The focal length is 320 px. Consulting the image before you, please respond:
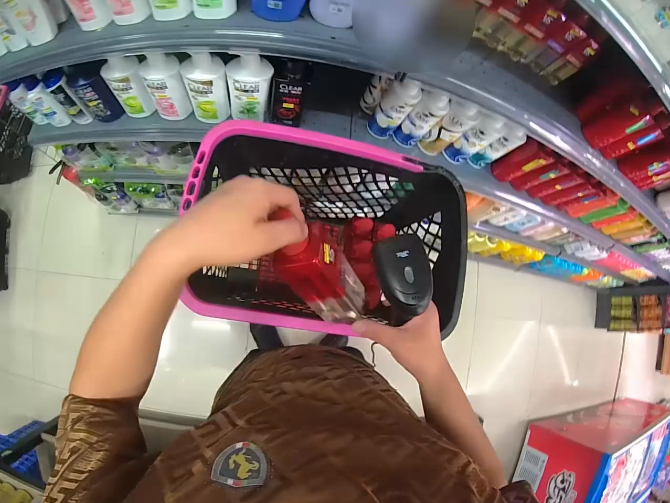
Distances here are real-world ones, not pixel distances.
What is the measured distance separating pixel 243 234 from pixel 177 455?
0.20 meters

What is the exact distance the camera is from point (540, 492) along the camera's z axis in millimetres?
1221

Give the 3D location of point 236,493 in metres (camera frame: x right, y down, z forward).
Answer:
(-0.064, 0.163, 0.166)

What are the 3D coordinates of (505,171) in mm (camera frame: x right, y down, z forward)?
(481, -236, 797)

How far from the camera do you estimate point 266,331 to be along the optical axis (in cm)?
132.4

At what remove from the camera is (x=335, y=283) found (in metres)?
0.39

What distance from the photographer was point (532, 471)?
137.3 centimetres

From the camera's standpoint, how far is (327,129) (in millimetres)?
725

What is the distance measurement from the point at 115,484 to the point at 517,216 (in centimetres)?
131.2

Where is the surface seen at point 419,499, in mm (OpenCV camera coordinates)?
(71, 184, 187)

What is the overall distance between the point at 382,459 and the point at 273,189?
268 millimetres

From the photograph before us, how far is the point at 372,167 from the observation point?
69.7 centimetres

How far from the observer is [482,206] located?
106.0 centimetres

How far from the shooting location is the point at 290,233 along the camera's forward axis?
11.94 inches

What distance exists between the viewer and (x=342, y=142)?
2.037 ft
